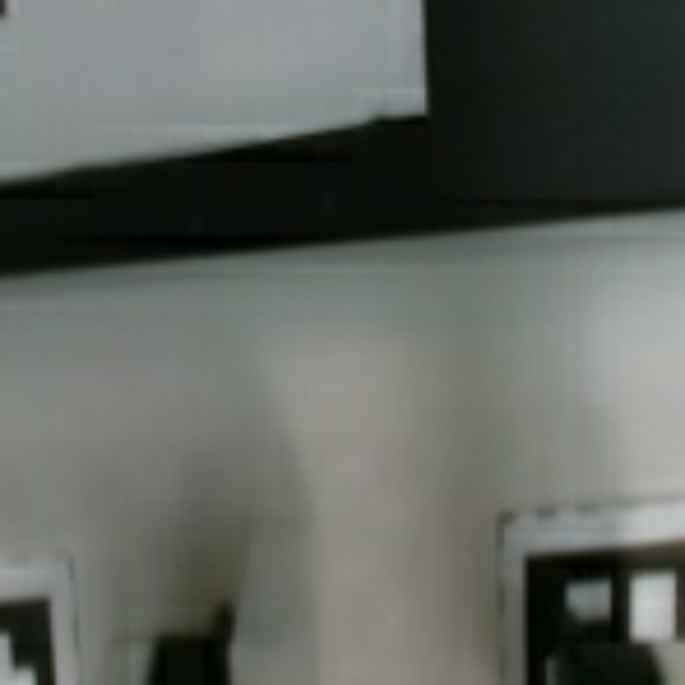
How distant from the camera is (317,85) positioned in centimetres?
9.1

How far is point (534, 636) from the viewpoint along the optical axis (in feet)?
0.288

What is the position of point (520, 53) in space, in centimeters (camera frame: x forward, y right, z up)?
(9.1, 2.2, 2.0)

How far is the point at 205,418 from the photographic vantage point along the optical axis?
0.084m

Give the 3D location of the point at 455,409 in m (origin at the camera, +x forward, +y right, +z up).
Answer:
(0.084, 0.013, -0.004)

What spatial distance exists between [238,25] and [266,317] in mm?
22

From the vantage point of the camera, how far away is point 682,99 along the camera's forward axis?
0.300 feet

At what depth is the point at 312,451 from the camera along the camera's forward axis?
0.085 m

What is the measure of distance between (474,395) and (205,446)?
31 mm

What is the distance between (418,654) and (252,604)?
0.023 metres

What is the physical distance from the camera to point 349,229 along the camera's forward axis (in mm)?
94

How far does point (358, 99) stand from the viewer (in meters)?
0.091

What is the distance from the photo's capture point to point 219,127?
0.091 meters

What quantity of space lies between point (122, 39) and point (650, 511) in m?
0.071

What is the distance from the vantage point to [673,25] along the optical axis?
9.0cm

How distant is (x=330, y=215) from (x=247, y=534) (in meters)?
0.025

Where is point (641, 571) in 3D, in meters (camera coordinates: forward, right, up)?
(0.087, 0.035, -0.015)
